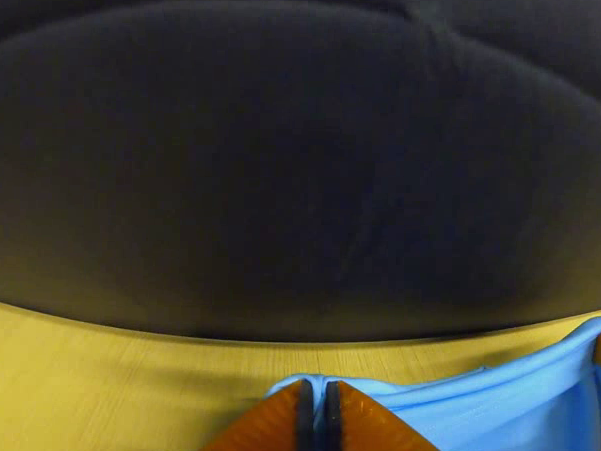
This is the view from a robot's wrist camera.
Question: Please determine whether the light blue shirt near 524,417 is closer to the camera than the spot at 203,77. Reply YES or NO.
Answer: NO

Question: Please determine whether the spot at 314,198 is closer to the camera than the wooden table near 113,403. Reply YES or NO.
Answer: YES

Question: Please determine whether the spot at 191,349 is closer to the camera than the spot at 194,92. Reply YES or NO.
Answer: NO

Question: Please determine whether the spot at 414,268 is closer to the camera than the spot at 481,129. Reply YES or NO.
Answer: NO

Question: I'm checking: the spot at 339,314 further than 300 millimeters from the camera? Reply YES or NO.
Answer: NO

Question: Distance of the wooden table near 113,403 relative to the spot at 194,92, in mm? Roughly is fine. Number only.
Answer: 254

